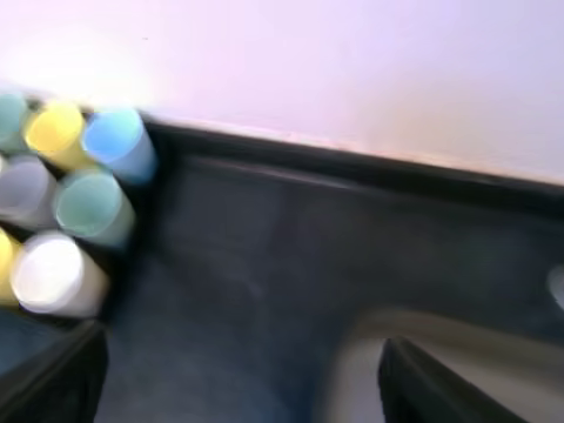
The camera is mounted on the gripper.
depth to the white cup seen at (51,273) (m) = 0.363
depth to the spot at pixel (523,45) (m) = 0.292
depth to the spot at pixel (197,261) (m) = 0.446
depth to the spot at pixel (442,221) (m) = 0.445
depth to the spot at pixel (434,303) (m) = 0.408
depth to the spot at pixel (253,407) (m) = 0.378
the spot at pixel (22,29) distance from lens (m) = 0.389
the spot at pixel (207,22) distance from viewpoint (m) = 0.330
